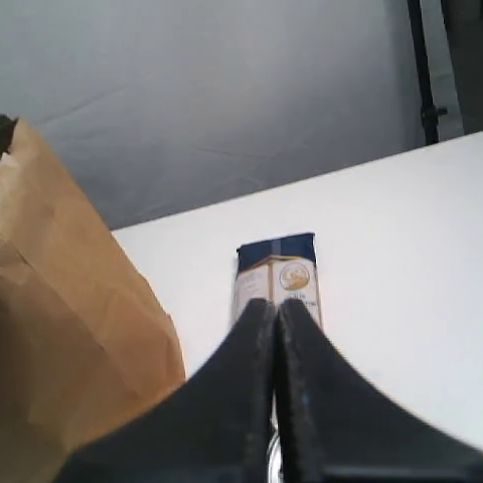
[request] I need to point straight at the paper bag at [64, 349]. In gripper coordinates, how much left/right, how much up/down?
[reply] Left: 5.0 inches, down: 4.3 inches
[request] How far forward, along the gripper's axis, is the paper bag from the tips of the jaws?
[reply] 6.5 inches
